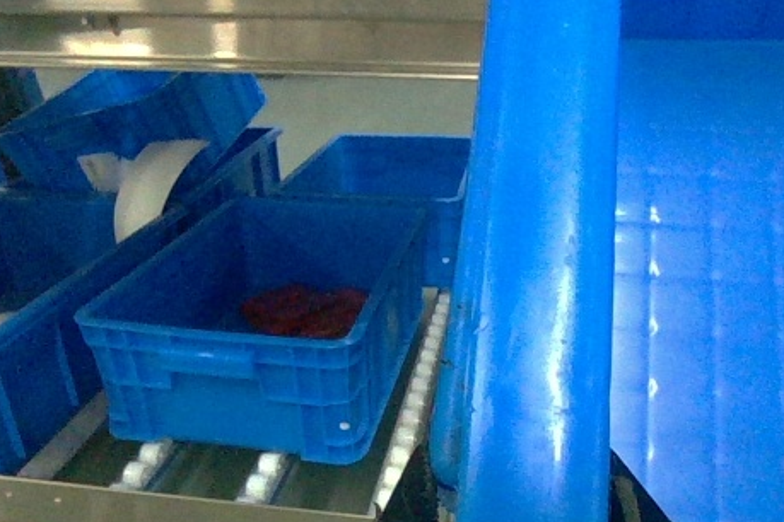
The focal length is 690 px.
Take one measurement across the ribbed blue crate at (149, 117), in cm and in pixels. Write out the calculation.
Real size ≈ 47.9 cm
Endpoints: (2, 151), (260, 92)
Size in pixels = √((260 − 2)² + (151 − 92)²) = 265 px
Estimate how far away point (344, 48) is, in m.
0.437
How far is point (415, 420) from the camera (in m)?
0.858
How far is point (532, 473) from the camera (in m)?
0.071
